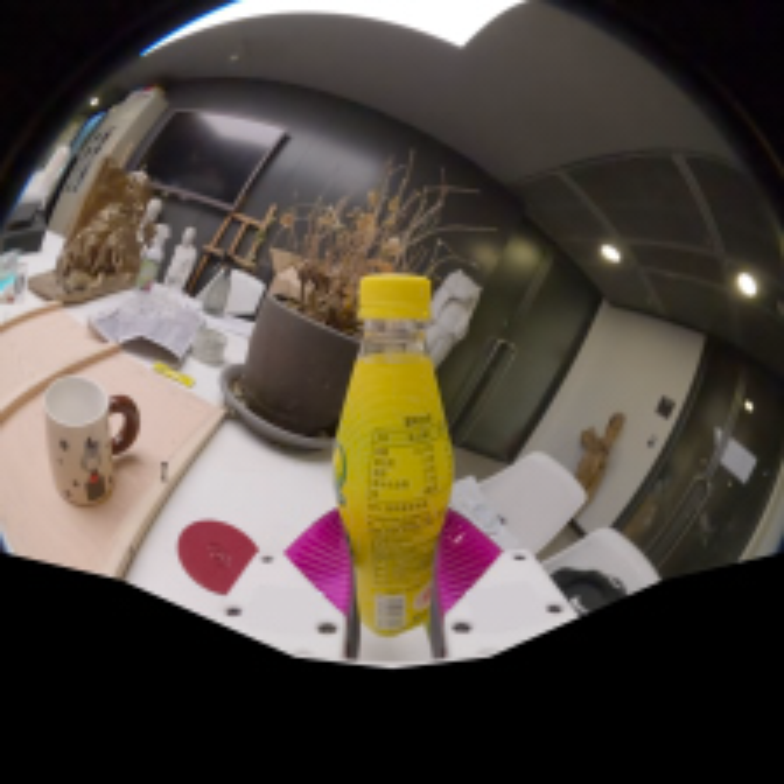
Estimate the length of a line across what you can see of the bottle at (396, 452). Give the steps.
Physical size ≈ 4.5 cm
Edges: (333, 462), (451, 445)
Apparent size = √((451 - 333)² + (462 - 445)²) = 119 px
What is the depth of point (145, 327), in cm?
51.8
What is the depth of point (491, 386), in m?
3.416
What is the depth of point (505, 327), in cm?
320.7
